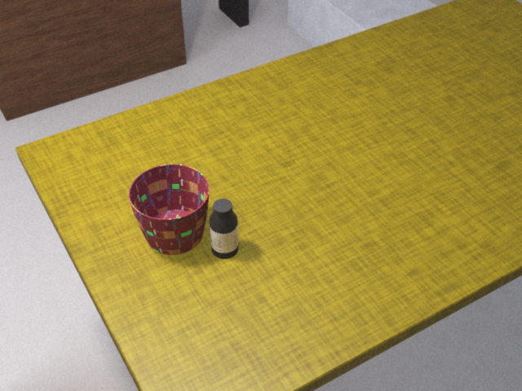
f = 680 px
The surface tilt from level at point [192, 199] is 80 degrees.
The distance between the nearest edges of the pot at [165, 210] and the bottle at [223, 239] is 1 centimeter.
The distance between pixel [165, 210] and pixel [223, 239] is 15 centimeters.
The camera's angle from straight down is 46 degrees.
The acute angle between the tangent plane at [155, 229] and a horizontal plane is 83 degrees.
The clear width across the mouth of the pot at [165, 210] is 12 centimeters.
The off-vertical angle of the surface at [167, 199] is 11 degrees.
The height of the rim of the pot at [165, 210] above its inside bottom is 9 centimeters.
